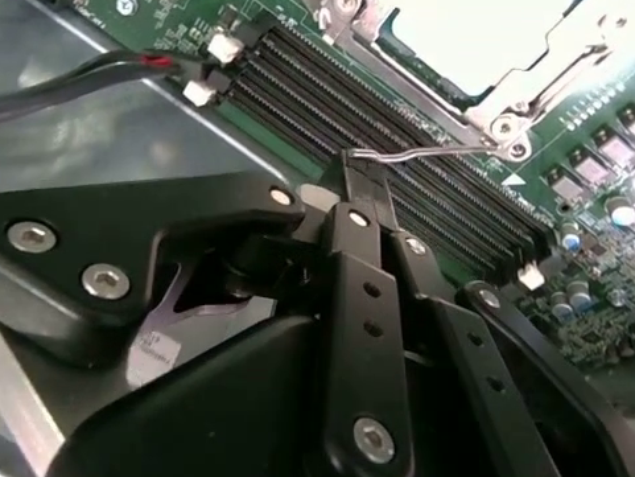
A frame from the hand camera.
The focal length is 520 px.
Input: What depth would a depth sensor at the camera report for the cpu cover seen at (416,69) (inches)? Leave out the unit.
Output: 6.8
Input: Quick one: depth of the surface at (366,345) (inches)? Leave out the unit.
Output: 3.2
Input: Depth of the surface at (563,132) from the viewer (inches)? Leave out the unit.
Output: 7.2
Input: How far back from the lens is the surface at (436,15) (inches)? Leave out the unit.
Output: 6.3
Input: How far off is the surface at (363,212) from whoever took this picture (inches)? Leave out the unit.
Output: 5.0
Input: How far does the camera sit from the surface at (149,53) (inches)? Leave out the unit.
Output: 6.7
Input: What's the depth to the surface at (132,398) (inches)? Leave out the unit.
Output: 2.5
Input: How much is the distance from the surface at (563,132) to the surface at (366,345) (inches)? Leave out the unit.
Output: 5.5
